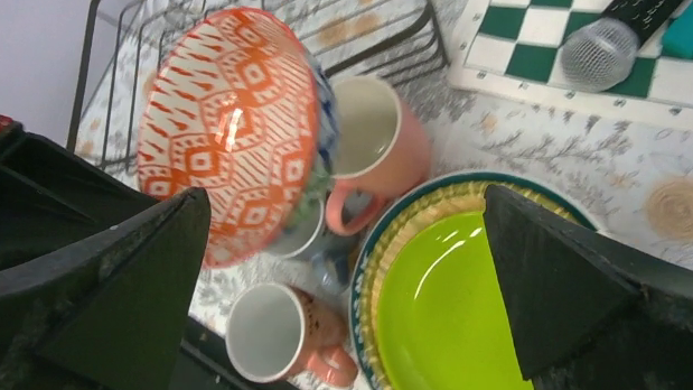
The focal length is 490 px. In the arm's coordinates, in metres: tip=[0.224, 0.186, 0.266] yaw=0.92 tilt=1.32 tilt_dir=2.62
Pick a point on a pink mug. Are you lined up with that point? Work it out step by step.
Pink mug: at (401, 169)
Spot straight below the gripper: (513, 286)
Error right in the picture ≈ -0.058 m
Error up in the picture ≈ 0.081 m
Picture right, in the arm's axes = (cos(yaw), sin(yaw)) = (cos(0.92), sin(0.92)) = (0.606, 0.796)
Picture up, in the arm's axes = (-sin(yaw), cos(yaw)) = (-0.796, 0.606)
Move = error right · picture right + error up · picture up = -0.058 · (0.606, 0.796) + 0.081 · (-0.796, 0.606) = (-0.100, 0.003) m
New position = tip + move = (0.224, 0.186) + (-0.100, 0.003) = (0.124, 0.189) m
Length of the move = √((-0.100)² + 0.003²) = 0.100 m
Lined up (within 0.02 m)? 0.100 ≥ 0.02, so no
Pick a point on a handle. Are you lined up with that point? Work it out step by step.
Handle: at (331, 365)
Spot straight below the gripper: (513, 286)
Error right in the picture ≈ -0.119 m
Error up in the picture ≈ -0.054 m
Picture right, in the arm's axes = (cos(yaw), sin(yaw)) = (cos(0.92), sin(0.92)) = (0.606, 0.796)
Picture up, in the arm's axes = (-sin(yaw), cos(yaw)) = (-0.796, 0.606)
Move = error right · picture right + error up · picture up = -0.119 · (0.606, 0.796) + (-0.054) · (-0.796, 0.606) = (-0.029, -0.127) m
New position = tip + move = (0.224, 0.186) + (-0.029, -0.127) = (0.195, 0.059) m
Length of the move = √((-0.029)² + (-0.127)²) = 0.130 m
Lined up (within 0.02 m)? 0.130 ≥ 0.02, so no
